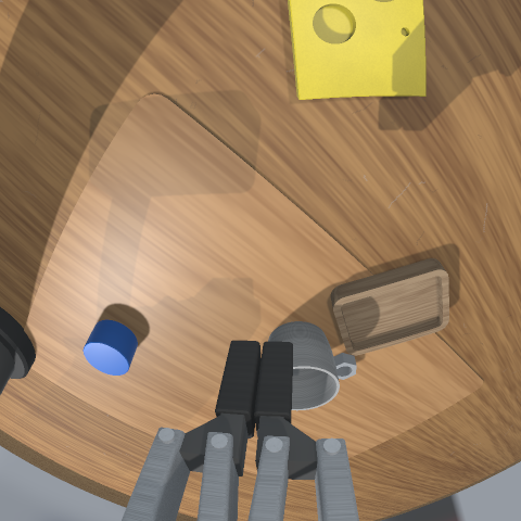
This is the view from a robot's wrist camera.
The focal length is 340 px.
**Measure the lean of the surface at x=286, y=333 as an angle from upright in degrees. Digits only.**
9

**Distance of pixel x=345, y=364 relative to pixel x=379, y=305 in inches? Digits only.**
2.2

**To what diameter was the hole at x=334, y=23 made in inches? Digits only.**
0.7

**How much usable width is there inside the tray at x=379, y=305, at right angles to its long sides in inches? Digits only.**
1.9

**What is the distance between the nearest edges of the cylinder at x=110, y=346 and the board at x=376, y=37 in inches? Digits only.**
7.7

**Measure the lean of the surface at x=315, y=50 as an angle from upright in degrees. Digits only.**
90

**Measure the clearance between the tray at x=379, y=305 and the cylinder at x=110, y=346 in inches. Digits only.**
5.8

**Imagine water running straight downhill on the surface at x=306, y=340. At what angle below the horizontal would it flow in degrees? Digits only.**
85

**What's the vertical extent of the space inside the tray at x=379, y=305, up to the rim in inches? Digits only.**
0.3

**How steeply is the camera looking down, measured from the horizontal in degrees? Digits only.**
57

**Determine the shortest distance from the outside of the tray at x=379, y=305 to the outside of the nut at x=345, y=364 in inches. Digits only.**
0.5

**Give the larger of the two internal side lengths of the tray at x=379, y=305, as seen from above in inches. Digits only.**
2.6

